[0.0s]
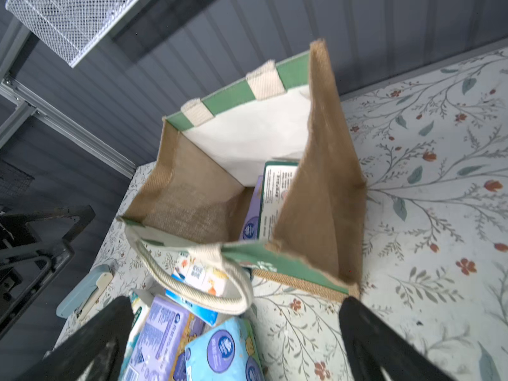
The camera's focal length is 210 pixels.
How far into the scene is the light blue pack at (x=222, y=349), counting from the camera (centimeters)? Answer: 29.5
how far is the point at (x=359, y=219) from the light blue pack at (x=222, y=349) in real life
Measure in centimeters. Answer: 26.0
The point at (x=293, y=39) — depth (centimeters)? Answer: 41.5
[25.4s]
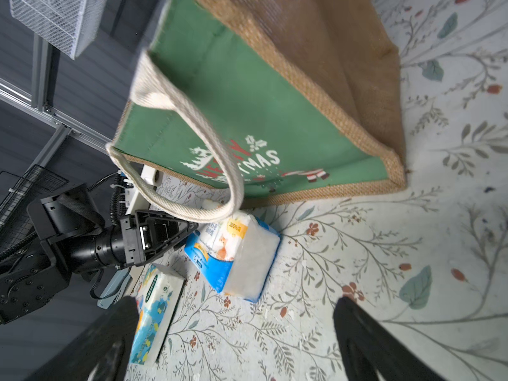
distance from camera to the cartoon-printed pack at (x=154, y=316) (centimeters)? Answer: 36.6
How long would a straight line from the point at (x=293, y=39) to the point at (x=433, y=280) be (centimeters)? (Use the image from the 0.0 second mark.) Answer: 42.1
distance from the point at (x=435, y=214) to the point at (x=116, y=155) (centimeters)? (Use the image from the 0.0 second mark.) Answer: 96.4
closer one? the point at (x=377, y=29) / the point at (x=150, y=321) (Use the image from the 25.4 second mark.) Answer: point at (x=377, y=29)
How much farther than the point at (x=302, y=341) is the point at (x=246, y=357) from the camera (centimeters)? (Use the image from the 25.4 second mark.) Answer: 3.6
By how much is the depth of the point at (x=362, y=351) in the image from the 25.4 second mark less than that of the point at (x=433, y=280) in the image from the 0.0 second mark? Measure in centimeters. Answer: 19.5
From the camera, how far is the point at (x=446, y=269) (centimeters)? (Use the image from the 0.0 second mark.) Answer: 27.5
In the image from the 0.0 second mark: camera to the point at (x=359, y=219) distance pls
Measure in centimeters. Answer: 32.9
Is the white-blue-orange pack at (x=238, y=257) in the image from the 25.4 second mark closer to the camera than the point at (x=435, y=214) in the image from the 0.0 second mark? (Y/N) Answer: Y
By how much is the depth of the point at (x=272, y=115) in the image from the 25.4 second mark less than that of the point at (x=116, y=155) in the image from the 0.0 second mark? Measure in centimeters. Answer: 66.0
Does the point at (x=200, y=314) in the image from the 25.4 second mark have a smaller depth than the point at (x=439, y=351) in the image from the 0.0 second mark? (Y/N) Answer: N
